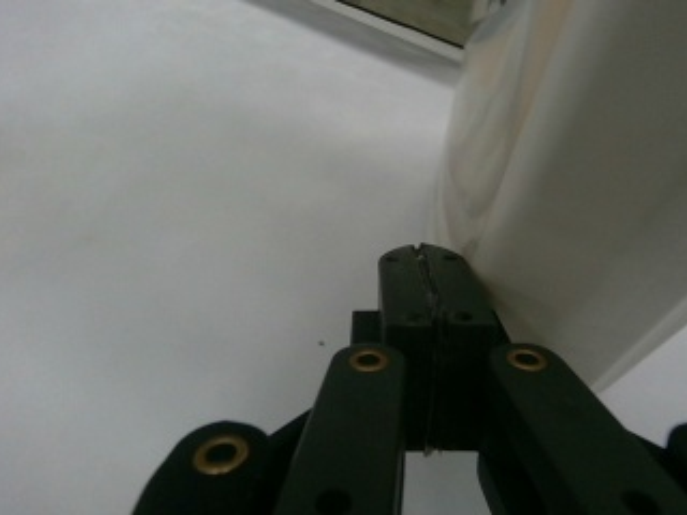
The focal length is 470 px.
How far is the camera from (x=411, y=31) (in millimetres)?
200

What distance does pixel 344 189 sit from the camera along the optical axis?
0.159m

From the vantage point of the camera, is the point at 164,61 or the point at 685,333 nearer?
the point at 685,333

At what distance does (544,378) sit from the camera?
0.210 feet

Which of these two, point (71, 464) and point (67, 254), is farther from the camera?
point (67, 254)

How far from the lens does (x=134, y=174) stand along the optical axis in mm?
167

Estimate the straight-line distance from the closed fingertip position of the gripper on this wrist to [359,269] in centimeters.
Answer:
3.3

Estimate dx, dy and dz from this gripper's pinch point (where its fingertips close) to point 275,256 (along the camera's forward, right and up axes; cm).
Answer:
(3.5, -3.8, 0.7)

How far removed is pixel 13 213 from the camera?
6.30 inches

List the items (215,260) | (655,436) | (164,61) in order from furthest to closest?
(164,61) > (215,260) > (655,436)

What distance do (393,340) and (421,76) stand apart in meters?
0.145

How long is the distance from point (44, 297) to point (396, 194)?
0.366 ft

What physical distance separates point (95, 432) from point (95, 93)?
135 millimetres

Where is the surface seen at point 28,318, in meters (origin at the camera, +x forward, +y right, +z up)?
(0.139, -0.089, -0.017)

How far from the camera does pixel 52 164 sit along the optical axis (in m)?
0.172

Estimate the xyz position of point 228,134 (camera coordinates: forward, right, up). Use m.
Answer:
(0.176, -0.042, 0.046)

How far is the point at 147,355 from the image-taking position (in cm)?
13.1

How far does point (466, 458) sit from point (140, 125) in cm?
16.0

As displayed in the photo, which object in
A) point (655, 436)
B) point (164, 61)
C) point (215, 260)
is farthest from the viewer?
point (164, 61)

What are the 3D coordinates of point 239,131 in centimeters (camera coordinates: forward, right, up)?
(17.6, -3.8, 4.7)

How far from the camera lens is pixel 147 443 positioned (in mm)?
119

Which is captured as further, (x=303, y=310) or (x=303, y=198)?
(x=303, y=198)

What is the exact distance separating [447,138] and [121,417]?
0.132 metres

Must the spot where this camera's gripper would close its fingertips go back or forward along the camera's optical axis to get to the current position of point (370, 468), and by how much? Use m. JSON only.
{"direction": "back", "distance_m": 0.059}

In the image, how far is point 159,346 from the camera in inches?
5.20

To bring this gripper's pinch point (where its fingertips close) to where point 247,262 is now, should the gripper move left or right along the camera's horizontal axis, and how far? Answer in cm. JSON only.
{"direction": "left", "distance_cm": 4.6}

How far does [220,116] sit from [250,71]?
1.12 inches
